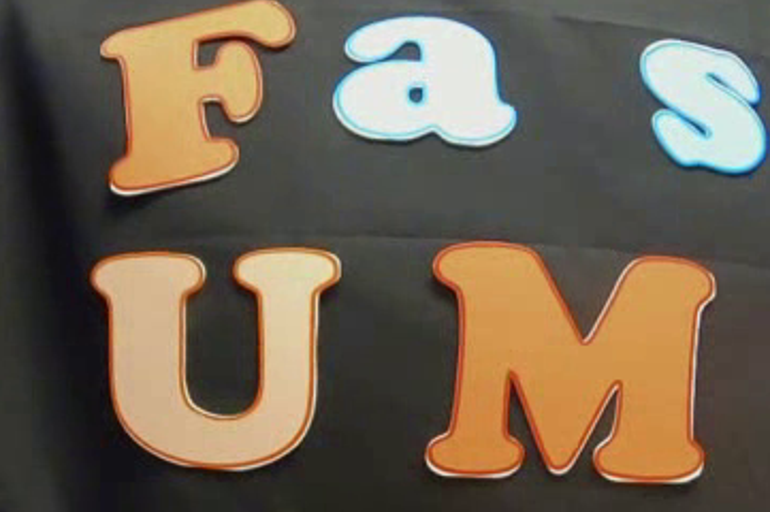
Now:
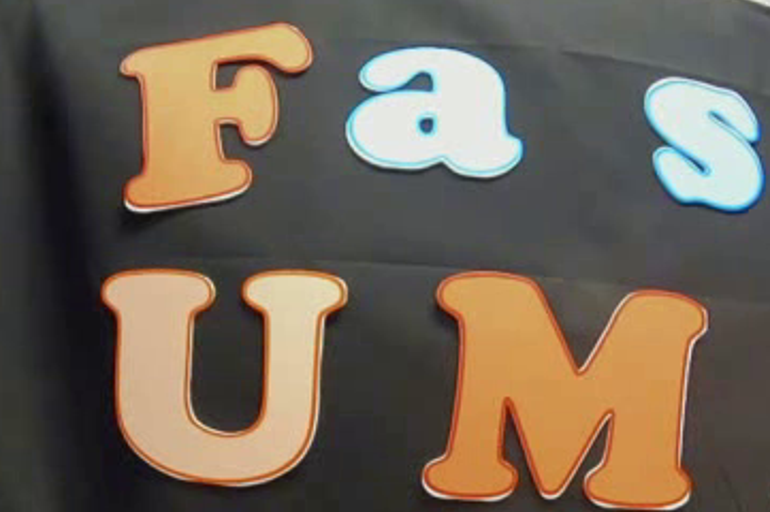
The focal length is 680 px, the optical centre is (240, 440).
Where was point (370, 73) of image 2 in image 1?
[355, 45]
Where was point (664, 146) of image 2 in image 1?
[662, 109]
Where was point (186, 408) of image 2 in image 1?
[182, 393]
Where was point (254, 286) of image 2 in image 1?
[246, 266]
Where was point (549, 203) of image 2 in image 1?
[545, 170]
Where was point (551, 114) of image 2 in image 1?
[544, 80]
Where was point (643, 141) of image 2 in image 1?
[640, 105]
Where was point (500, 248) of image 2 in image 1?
[497, 218]
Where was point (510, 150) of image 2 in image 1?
[504, 117]
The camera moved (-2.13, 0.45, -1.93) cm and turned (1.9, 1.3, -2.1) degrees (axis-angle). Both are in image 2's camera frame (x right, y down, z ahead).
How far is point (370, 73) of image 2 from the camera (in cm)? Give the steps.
Match in image 1: (355, 45)
Lens distortion: too large to triangulate
Estimated depth ≈ 79.1 cm
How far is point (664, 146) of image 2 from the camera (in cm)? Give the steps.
Match in image 1: (662, 109)
Lens distortion: too large to triangulate
Estimated depth ≈ 71.6 cm
